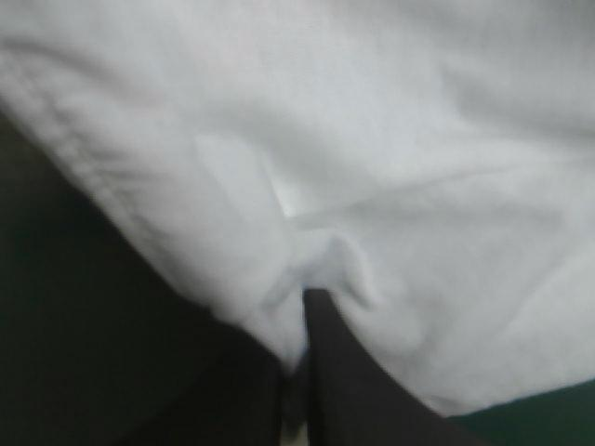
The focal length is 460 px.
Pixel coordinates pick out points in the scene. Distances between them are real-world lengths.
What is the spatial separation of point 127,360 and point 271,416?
56 mm

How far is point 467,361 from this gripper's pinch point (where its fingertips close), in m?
0.046

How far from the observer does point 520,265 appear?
0.124 metres

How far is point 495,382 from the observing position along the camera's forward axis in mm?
125

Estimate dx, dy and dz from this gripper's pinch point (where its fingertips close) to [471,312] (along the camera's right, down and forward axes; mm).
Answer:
(45, -2, 1)

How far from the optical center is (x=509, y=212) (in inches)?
4.73

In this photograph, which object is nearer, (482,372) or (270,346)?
(270,346)

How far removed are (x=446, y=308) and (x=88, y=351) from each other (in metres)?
0.088

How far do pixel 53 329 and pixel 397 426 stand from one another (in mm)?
78

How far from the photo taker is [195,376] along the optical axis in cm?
11.4

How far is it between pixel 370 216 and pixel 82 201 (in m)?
0.065

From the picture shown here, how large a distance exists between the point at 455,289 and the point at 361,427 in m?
0.067

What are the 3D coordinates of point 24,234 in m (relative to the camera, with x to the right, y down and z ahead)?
(-0.053, 0.007, 0.092)

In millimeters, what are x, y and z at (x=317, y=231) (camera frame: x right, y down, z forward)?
(6, 8, 110)

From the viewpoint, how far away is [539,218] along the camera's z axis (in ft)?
0.402

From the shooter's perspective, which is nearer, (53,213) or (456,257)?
(53,213)

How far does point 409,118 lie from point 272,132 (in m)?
0.035

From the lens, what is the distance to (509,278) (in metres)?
0.123

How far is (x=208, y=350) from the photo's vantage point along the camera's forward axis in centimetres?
11.1

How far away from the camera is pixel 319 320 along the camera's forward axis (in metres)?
0.097

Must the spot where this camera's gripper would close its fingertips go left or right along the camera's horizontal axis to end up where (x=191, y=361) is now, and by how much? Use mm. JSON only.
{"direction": "left", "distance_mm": 26}

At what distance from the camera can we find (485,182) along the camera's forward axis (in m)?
0.117

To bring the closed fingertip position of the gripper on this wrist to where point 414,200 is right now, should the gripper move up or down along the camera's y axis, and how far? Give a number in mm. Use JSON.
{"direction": "up", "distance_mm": 32}

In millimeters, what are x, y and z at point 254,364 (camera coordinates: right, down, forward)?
(-7, 29, 81)
